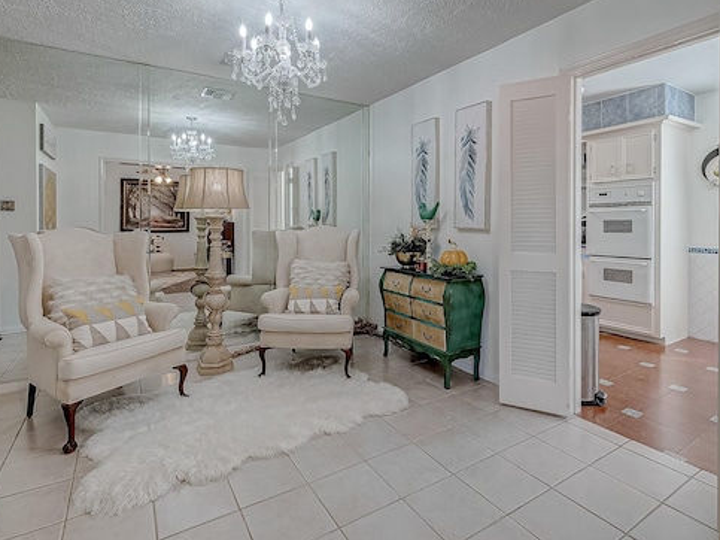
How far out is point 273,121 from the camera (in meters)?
4.12

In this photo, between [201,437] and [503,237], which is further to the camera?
[503,237]

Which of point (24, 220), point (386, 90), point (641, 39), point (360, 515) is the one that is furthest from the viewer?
point (386, 90)

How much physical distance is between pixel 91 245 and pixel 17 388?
1.22 metres

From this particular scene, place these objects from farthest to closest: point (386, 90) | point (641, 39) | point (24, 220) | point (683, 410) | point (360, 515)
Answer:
point (386, 90) → point (24, 220) → point (683, 410) → point (641, 39) → point (360, 515)

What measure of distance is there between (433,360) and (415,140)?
2.11 metres

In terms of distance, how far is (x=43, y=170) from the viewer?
11.6 feet

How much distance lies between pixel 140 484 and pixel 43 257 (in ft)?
5.66

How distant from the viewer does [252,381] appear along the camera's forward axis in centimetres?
318

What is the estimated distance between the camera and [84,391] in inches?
92.5

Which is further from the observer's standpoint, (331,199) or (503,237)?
(331,199)

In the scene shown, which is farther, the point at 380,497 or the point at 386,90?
the point at 386,90

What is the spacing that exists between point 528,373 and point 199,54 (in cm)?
349

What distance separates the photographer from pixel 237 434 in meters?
2.38

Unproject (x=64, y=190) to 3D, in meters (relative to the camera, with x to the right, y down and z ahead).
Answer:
(-2.59, -0.71, 3.55)

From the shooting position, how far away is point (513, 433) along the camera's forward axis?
8.16 feet

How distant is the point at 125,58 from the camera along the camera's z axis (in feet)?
10.9

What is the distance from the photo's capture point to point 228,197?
335 cm

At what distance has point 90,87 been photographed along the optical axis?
11.4 feet

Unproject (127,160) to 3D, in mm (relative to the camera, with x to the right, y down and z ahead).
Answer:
(-2108, -999, 3648)

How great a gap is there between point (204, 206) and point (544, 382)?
284 centimetres

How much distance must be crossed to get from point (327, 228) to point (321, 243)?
17 centimetres

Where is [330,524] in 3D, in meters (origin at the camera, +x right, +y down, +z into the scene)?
(-0.12, 1.04, 1.73)
